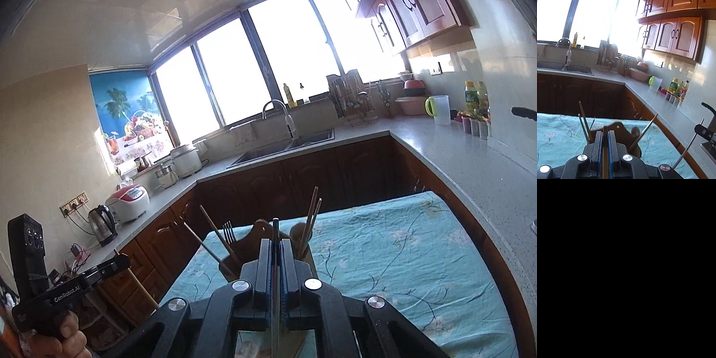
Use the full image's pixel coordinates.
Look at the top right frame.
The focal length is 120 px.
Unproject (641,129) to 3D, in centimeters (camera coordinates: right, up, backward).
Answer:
(8.7, -21.7, -64.3)

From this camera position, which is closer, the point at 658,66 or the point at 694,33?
the point at 694,33

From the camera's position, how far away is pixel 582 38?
157.4cm

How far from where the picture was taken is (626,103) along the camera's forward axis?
49.10 inches

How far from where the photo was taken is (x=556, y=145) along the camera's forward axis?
1.171 feet

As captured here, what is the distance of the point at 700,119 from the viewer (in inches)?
31.64

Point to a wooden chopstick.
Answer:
(604, 171)

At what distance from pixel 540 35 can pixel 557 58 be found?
54.2cm

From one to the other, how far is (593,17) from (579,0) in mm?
377

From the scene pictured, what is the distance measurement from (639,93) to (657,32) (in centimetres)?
81.8

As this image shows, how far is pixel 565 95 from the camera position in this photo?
1.162m

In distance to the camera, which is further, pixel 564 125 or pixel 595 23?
pixel 595 23

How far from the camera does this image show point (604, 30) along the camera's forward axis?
69.47 inches

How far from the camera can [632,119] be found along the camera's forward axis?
1.113 meters

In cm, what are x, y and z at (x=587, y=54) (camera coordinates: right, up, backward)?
(-52.6, 49.3, -158.9)

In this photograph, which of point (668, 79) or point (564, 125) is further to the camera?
point (668, 79)

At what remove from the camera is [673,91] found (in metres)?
1.275

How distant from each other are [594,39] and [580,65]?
0.492 metres
